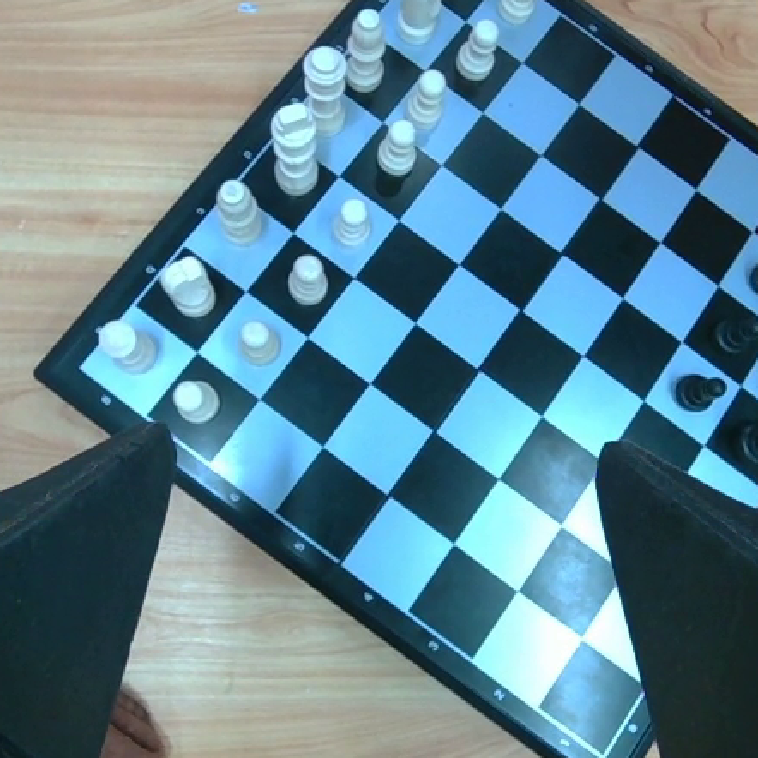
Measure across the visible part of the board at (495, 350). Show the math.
Physical size ≈ 27.7 cm
Opposite edges: (318, 589), (694, 84)
Size in pixels = √((694 − 318)² + (589 − 84)²) = 630 px
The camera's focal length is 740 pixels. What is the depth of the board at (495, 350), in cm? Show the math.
Distance = focal length × physical size ÷ size in pixels = 740 × 27.7 ÷ 630 = 32.5 cm
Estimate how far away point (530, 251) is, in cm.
31.6
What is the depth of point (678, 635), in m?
0.106
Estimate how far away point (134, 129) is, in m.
0.325
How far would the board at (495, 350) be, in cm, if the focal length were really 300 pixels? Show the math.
Distance = focal length × physical size ÷ size in pixels = 300 × 27.7 ÷ 630 = 13.2 cm
